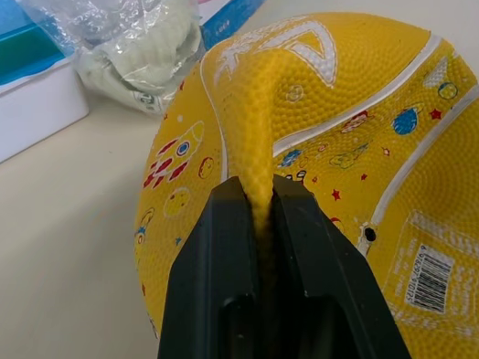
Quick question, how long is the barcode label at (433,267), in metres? around 0.025 metres
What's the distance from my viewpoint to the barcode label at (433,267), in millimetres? around 148 millimetres
